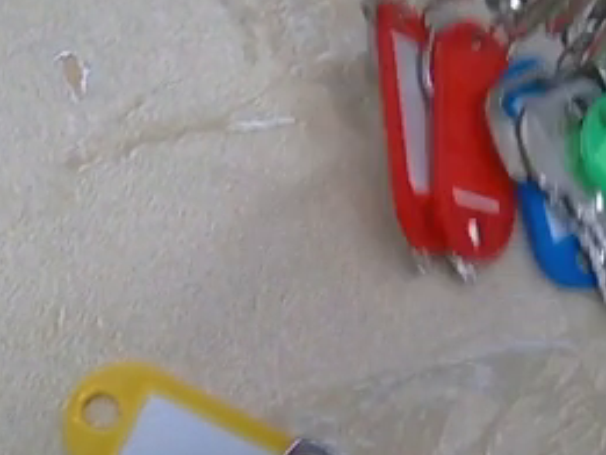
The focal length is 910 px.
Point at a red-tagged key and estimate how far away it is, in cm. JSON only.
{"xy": [474, 193], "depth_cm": 17.8}
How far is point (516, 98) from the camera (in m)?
0.182
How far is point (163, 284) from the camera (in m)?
0.164
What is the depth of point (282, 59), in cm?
17.8
